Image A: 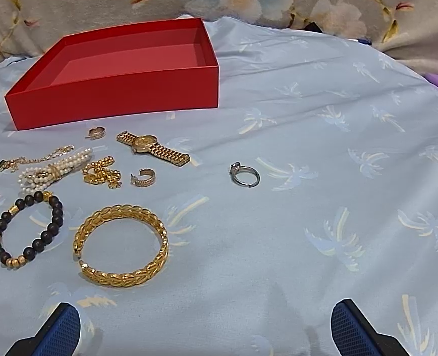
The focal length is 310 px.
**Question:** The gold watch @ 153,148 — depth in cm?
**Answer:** 26.0

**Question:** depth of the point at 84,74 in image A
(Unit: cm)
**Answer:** 43.3

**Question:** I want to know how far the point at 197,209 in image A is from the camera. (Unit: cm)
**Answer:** 20.5

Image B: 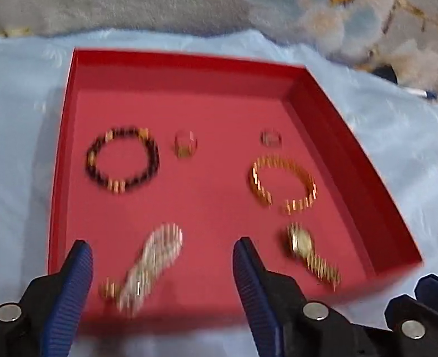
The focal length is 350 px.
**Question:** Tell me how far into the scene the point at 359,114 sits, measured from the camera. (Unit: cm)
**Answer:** 39.6

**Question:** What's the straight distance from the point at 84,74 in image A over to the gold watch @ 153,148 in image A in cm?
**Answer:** 26.8

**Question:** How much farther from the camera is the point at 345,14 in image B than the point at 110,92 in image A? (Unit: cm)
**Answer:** 12.0

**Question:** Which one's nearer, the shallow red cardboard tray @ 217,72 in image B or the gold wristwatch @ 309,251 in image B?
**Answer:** gold wristwatch

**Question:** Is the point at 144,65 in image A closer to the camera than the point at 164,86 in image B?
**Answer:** no

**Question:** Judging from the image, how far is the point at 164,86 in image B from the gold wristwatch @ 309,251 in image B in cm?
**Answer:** 20.8

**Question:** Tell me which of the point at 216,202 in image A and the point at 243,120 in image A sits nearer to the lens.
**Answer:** point at 216,202 in image A

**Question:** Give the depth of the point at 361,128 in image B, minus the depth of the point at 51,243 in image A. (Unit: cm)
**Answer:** 20.7

